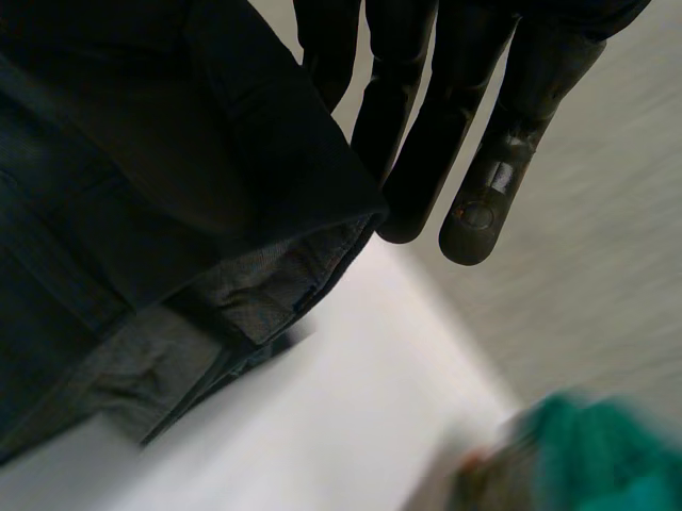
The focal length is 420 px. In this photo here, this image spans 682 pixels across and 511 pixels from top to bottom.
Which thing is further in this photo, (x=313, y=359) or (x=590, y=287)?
(x=590, y=287)

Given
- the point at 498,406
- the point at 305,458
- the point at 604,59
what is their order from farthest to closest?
the point at 498,406, the point at 604,59, the point at 305,458

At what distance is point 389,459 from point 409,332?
19.0cm

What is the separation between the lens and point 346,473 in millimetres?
325

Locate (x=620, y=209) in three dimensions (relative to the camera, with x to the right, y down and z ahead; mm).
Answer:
(354, -54, 520)

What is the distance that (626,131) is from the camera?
50.0cm

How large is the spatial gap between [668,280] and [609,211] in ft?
0.364

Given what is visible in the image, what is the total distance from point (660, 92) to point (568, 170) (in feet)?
0.404

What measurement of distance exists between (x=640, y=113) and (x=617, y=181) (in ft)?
0.266

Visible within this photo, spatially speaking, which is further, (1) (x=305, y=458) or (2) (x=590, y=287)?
(2) (x=590, y=287)

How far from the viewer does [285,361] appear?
0.345 meters

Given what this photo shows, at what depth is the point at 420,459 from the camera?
0.401 m

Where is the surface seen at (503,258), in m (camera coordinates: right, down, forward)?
(0.236, 0.009, 0.595)

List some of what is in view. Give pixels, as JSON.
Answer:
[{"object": "fabric", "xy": [257, 287]}, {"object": "green cloth", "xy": [607, 448]}]

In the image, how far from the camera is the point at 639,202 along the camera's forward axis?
1.673 ft

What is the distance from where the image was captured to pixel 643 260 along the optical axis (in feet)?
1.716

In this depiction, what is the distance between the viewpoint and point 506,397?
0.641m

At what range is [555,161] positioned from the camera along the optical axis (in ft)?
1.769
